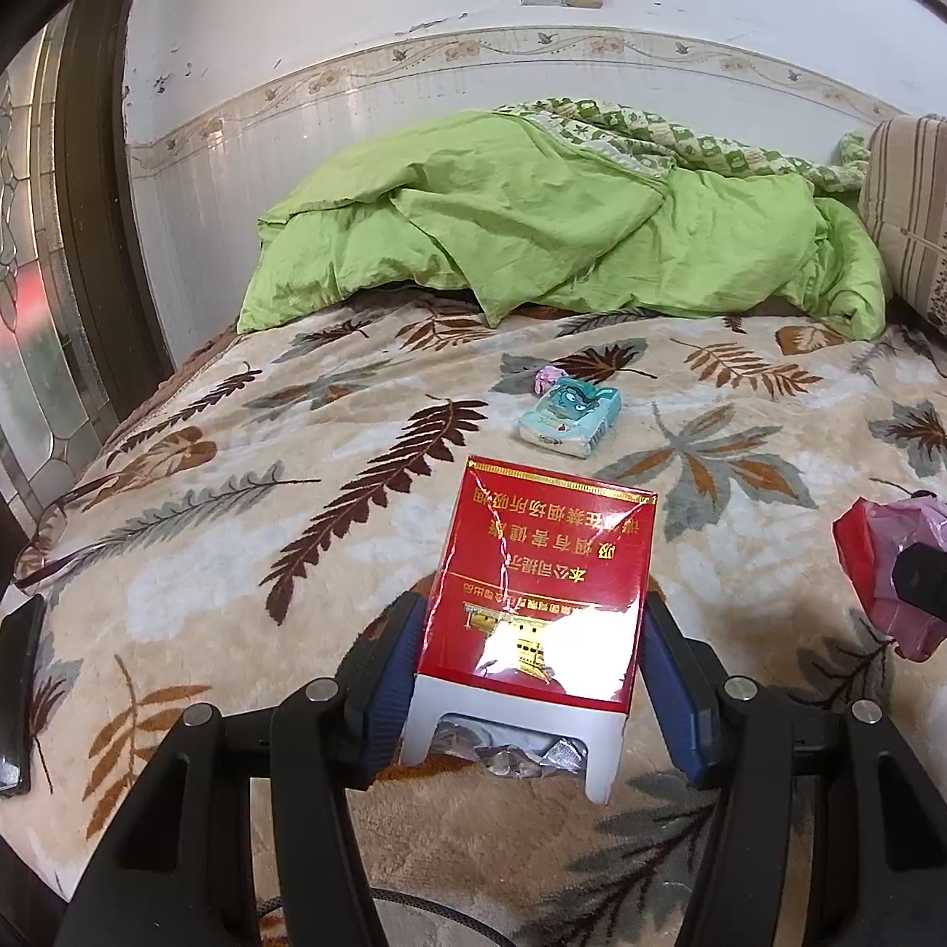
Input: Scanning this photo from bottom to top, which of the red cigarette pack or the small teal tissue packet at pixel (570, 412) do you reach last?
Output: the small teal tissue packet
Input: If a depth cutoff kept only the closer of the small teal tissue packet at pixel (570, 412) and the red cigarette pack, would the small teal tissue packet at pixel (570, 412) be kept?
Output: no
Input: If the gripper traveled in a straight line from the camera to each object, which trip would be longer, the red cigarette pack or the small teal tissue packet at pixel (570, 412)?
Output: the small teal tissue packet
